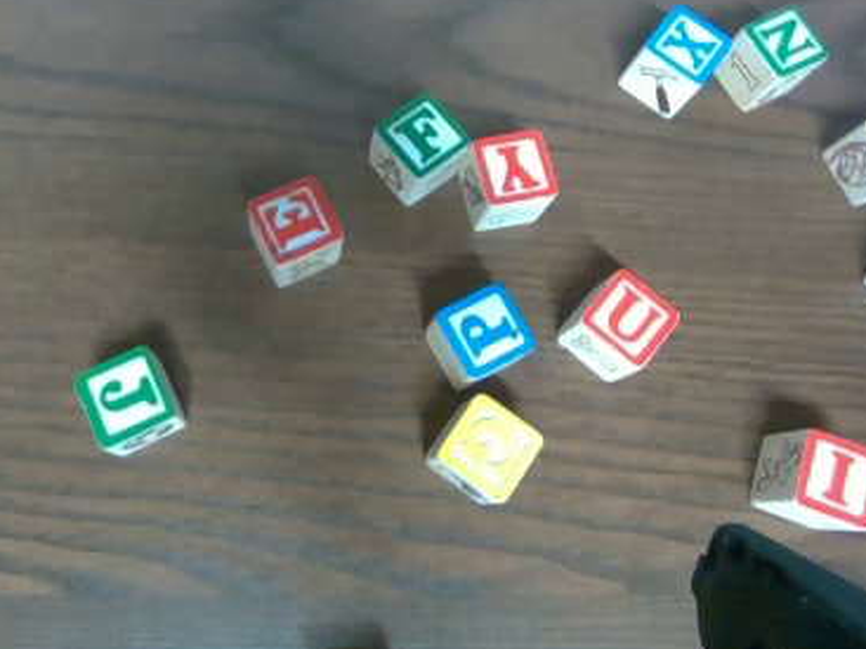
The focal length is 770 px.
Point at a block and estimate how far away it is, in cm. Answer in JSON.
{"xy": [817, 484], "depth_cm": 28.4}
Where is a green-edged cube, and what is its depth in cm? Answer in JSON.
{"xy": [130, 402], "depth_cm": 28.3}
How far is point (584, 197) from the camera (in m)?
0.346
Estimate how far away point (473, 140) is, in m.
0.349
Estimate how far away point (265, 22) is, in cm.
36.4
